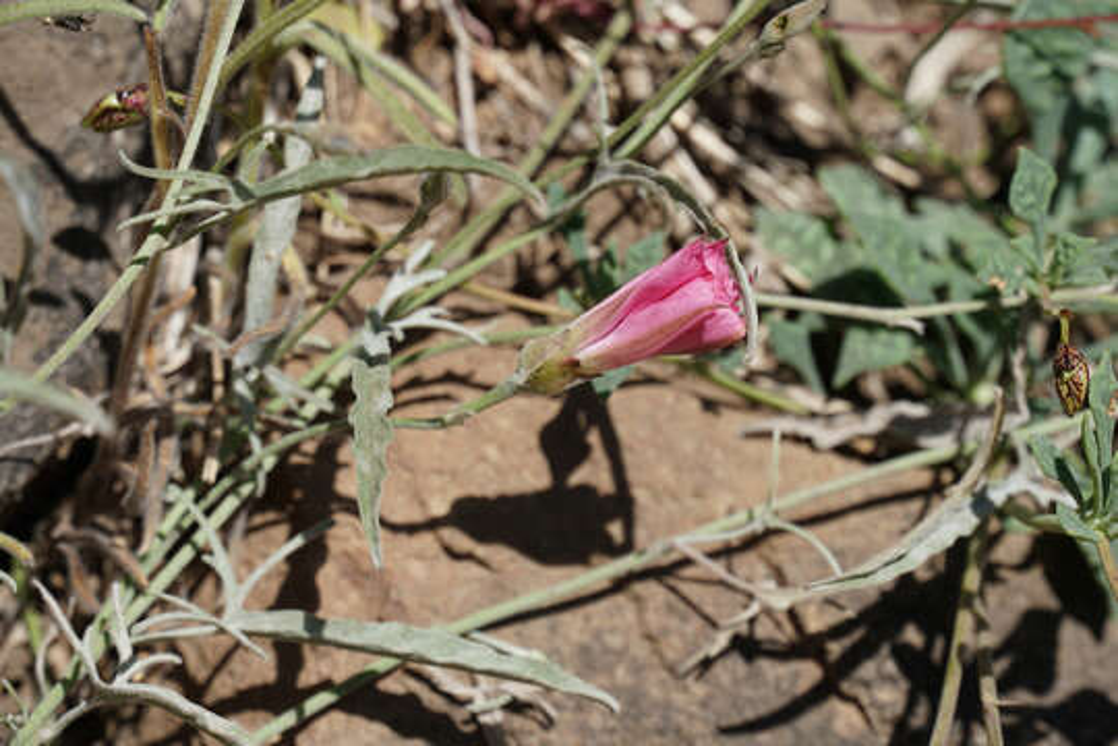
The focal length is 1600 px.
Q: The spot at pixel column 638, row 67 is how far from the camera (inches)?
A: 10.1 inches
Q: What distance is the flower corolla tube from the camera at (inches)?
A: 6.5 inches
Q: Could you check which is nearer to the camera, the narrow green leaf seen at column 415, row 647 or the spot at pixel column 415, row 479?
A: The narrow green leaf seen at column 415, row 647
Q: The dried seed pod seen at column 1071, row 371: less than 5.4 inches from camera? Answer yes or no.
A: No
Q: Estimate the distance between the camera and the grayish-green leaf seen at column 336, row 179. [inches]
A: 6.2 inches
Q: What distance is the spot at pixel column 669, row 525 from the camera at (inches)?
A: 8.3 inches
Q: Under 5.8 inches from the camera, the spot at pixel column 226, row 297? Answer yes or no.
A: No
